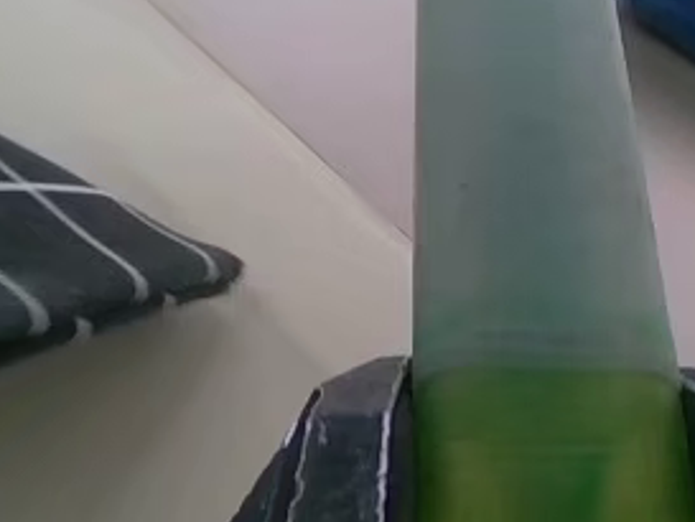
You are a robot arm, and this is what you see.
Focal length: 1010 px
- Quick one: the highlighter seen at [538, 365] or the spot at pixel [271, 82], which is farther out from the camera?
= spot at pixel [271, 82]
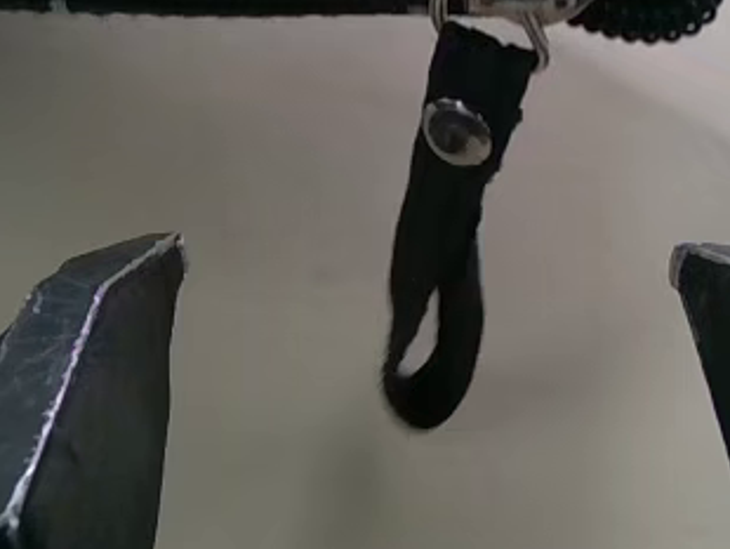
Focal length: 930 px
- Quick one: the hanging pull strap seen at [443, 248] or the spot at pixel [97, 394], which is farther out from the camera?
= hanging pull strap seen at [443, 248]
